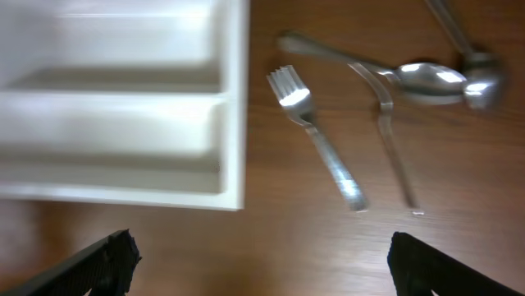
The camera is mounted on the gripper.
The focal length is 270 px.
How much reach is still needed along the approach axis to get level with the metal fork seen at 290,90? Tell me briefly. Around 22.8 centimeters to go.
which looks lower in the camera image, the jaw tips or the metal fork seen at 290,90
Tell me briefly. In the camera image, the jaw tips appear lower than the metal fork seen at 290,90.
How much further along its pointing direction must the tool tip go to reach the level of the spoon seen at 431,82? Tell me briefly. Still 21.9 centimeters.
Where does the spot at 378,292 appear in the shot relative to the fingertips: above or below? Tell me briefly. The spot at 378,292 appears below the fingertips in the shot.
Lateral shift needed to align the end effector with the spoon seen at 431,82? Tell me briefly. 18.4 centimeters right to line up with the spoon seen at 431,82.
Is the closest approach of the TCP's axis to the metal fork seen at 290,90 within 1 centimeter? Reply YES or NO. NO
